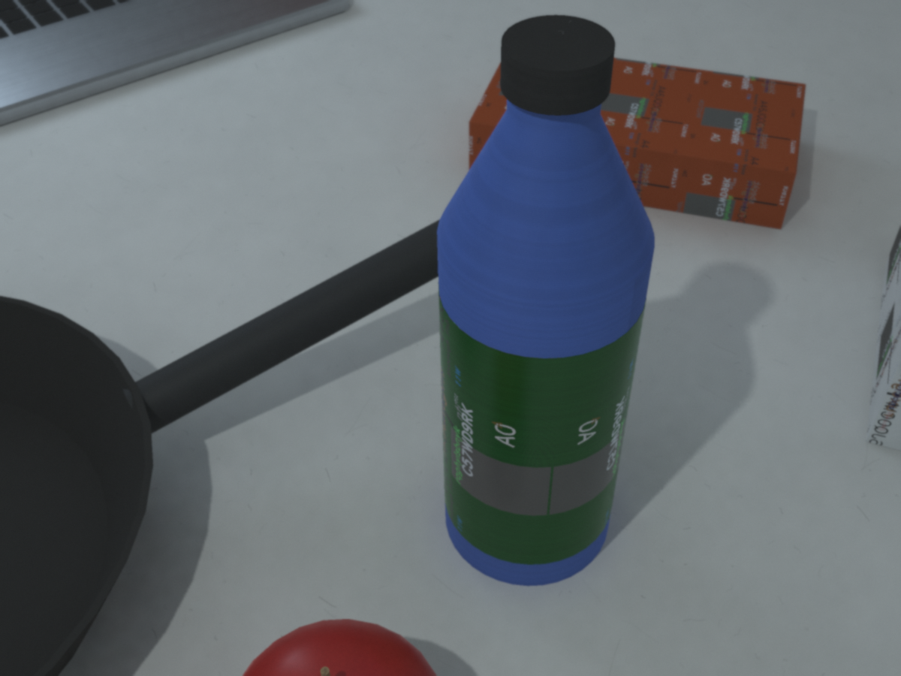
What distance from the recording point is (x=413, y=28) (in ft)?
2.331

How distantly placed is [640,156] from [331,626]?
32.3cm

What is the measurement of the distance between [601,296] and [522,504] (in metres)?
0.097

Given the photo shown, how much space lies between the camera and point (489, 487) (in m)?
0.355

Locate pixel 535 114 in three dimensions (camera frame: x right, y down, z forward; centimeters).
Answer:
(2.3, -5.9, 26.9)

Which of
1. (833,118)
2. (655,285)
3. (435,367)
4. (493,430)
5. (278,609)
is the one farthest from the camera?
(833,118)

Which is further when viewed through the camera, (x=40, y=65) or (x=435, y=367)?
(x=40, y=65)

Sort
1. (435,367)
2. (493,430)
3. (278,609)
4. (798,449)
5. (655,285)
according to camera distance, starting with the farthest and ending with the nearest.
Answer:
(655,285), (435,367), (798,449), (278,609), (493,430)

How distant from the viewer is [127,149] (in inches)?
23.96

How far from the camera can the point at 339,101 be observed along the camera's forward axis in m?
0.643

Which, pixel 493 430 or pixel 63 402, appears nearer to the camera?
pixel 493 430

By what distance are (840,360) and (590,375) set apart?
0.704 feet

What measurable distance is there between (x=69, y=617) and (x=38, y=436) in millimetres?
96

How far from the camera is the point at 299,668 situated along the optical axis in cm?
30.0

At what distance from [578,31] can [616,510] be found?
0.702 ft

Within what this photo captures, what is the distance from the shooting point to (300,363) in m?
0.479

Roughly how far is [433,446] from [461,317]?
0.473ft

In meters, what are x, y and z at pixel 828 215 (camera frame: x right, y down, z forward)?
(0.206, -0.067, 0.554)

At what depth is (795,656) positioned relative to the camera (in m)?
0.370

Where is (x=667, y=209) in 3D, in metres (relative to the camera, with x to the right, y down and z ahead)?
(0.119, -0.071, 0.557)

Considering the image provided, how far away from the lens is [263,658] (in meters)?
0.311

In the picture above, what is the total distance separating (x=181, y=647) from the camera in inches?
14.80
